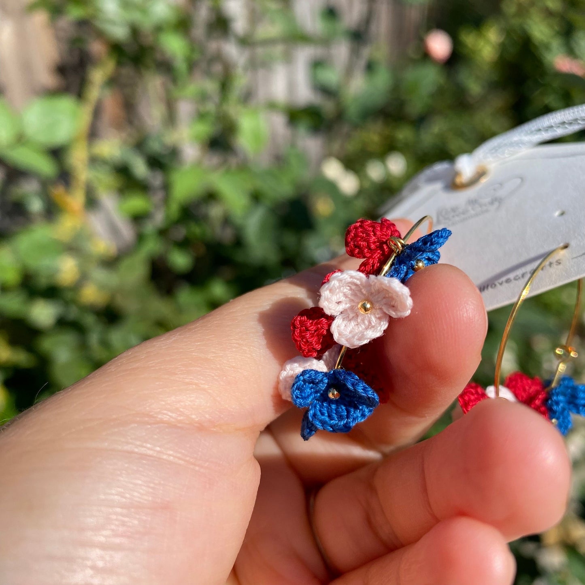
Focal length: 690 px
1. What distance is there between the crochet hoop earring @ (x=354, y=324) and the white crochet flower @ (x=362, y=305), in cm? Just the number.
0.3
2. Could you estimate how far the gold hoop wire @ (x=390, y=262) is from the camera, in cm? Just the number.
9.3
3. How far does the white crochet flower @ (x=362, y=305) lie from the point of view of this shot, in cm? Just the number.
9.0
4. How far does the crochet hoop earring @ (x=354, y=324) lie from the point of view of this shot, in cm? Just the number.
9.1
